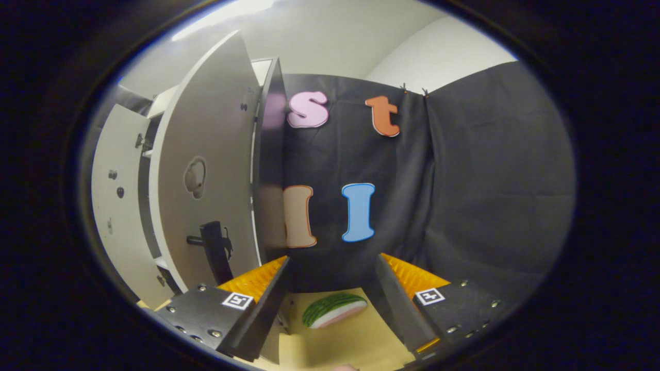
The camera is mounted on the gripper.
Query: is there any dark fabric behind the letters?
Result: yes, a black cloth
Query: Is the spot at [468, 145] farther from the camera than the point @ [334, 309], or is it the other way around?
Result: the spot at [468, 145]
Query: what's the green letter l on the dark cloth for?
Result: the l shape on the right isn't green, it's blue.
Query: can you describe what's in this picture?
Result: a fisheye view shows two gripper fingers with orange-yellow inner parts over a yellowish surface with a green-striped object, with colorful letter shapes on black cloth and whitish cabinet-like panels to the left.
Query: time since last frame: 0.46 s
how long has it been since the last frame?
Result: it's been 0.46 s since the last frame.
